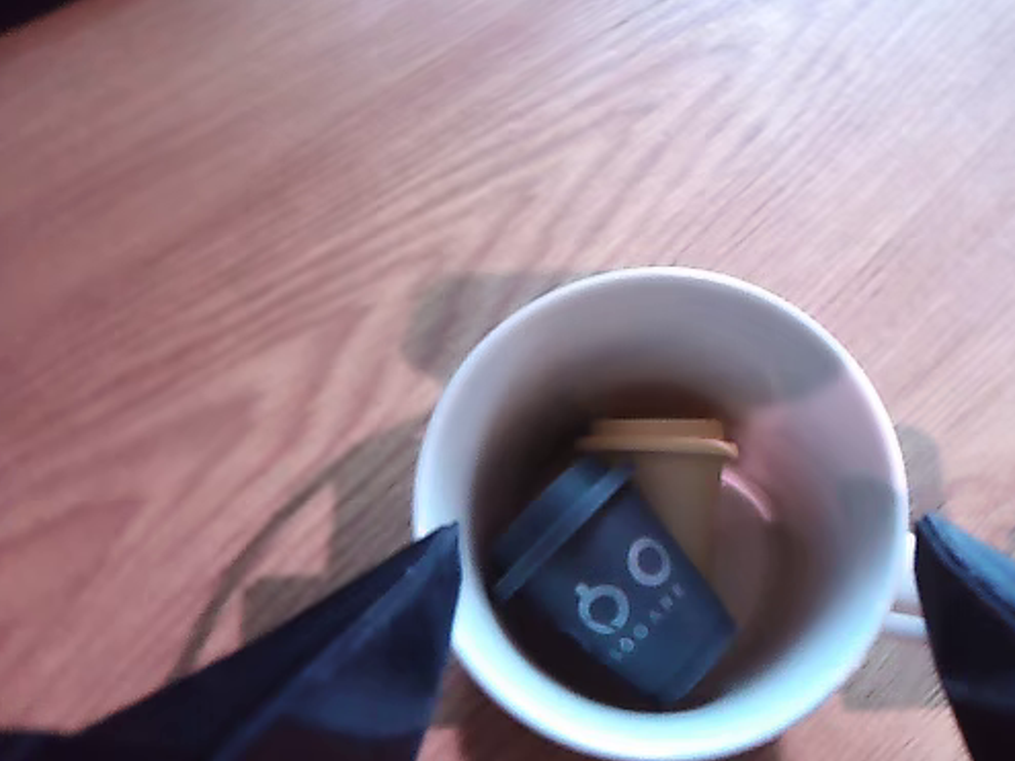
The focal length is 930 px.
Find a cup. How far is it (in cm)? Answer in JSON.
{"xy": [636, 341], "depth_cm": 18.6}
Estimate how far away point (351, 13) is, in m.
0.283
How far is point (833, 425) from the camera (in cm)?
17.2
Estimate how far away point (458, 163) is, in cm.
26.7
